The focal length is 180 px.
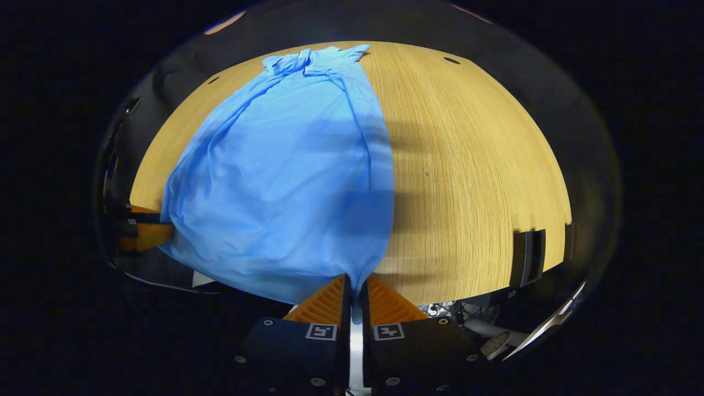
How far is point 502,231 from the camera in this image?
127mm

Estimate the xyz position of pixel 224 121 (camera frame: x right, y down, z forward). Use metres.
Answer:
(-0.179, -0.128, 0.172)

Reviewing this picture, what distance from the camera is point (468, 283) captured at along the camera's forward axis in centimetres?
11.6

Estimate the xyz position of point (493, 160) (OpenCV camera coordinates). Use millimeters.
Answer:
(163, -55, 152)

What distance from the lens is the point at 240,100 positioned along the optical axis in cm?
18.7

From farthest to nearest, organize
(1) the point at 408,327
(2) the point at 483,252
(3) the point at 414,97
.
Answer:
(3) the point at 414,97, (2) the point at 483,252, (1) the point at 408,327

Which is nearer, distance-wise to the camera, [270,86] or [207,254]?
[207,254]

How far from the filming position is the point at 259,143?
16.4 centimetres

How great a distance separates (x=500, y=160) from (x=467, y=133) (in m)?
0.06

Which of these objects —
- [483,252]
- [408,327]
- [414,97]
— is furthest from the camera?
[414,97]

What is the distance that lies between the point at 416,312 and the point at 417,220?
0.08 meters

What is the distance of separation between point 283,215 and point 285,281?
0.214 feet

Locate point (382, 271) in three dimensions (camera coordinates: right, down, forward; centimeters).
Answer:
(2.3, 6.1, 12.6)

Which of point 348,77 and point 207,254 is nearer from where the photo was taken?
point 207,254

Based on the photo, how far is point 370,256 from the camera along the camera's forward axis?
5.09 inches

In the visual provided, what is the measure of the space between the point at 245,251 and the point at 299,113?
0.18 m

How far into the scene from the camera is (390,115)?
17.5 cm

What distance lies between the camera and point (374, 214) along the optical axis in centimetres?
13.7

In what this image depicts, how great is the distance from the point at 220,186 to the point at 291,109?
13.3 centimetres

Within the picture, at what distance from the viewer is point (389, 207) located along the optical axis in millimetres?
138

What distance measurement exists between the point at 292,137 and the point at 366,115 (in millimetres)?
82

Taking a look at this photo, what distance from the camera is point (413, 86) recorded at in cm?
20.0

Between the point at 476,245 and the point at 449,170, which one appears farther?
the point at 449,170
